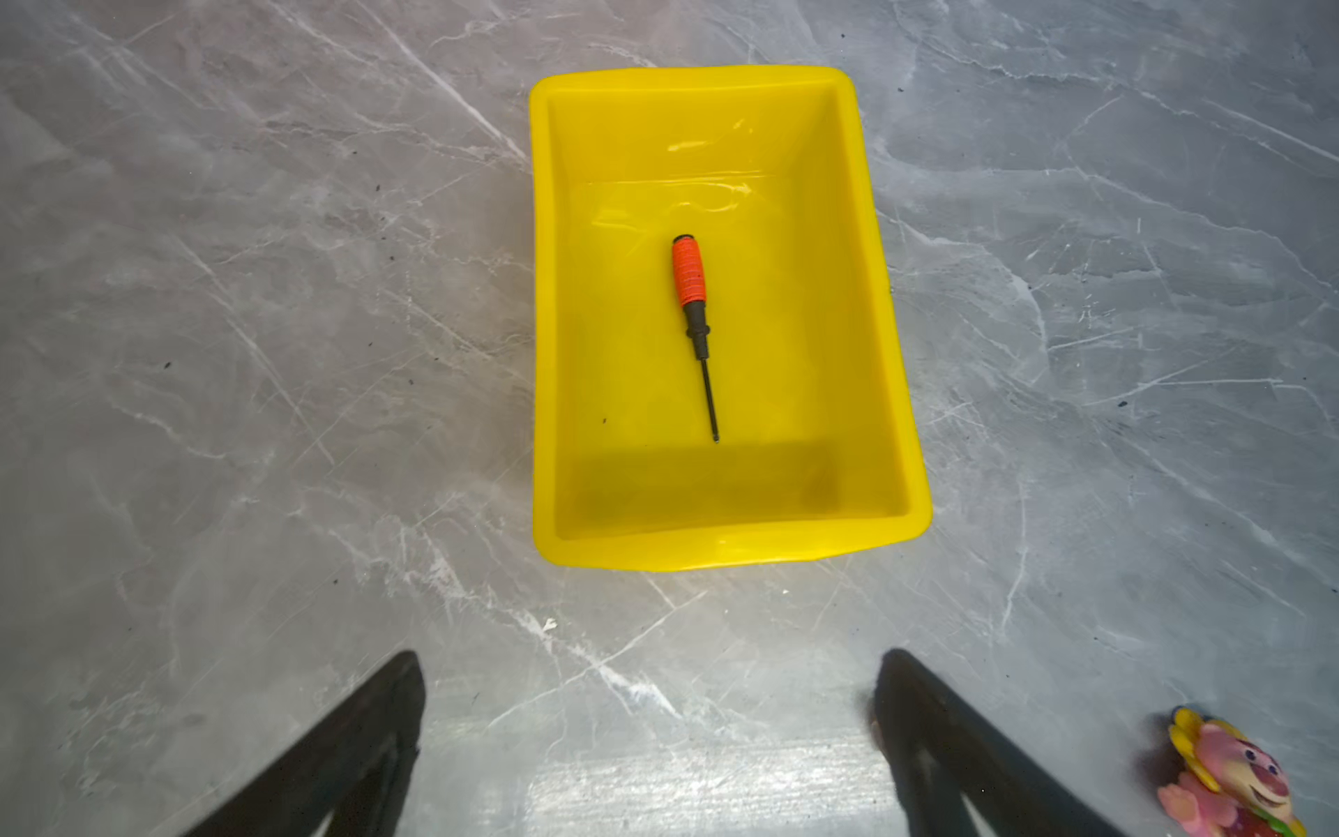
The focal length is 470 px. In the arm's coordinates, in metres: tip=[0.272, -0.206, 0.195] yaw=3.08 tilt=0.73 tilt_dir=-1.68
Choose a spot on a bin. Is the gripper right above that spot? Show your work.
Bin: pixel (724, 546)
Where the gripper would land: (637, 592)
Offset right in the image: about 0.038 m
Offset up in the image: about 0.024 m
Image right, in the arm's axes = (cos(yaw), sin(yaw)) = (cos(3.08), sin(3.08)) = (-0.998, 0.062)
Image up, in the arm's axes = (-sin(yaw), cos(yaw)) = (-0.062, -0.998)
Move = offset right * image right + offset up * image up = 0.038 * (-0.998, 0.062) + 0.024 * (-0.062, -0.998) = (-0.039, -0.022) m
Goal = tip + move = (0.272, -0.206) + (-0.039, -0.022) = (0.233, -0.228) m
Distance to move = sqrt((-0.039)^2 + (-0.022)^2) = 0.045 m
Lined up (within 0.02 m)? 0.045 >= 0.02, so no
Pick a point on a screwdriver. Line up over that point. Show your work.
Screwdriver: pixel (692, 290)
Where the gripper would land: (637, 592)
Offset right in the image: about 0.034 m
Offset up in the image: about 0.171 m
Image right, in the arm's axes = (cos(yaw), sin(yaw)) = (cos(3.08), sin(3.08)) = (-0.998, 0.062)
Image up, in the arm's axes = (-sin(yaw), cos(yaw)) = (-0.062, -0.998)
Move = offset right * image right + offset up * image up = 0.034 * (-0.998, 0.062) + 0.171 * (-0.062, -0.998) = (-0.045, -0.169) m
Goal = tip + move = (0.272, -0.206) + (-0.045, -0.169) = (0.227, -0.375) m
Distance to move = sqrt((-0.045)^2 + (-0.169)^2) = 0.175 m
Lined up before moving (within 0.02 m)? 0.175 >= 0.02, so no
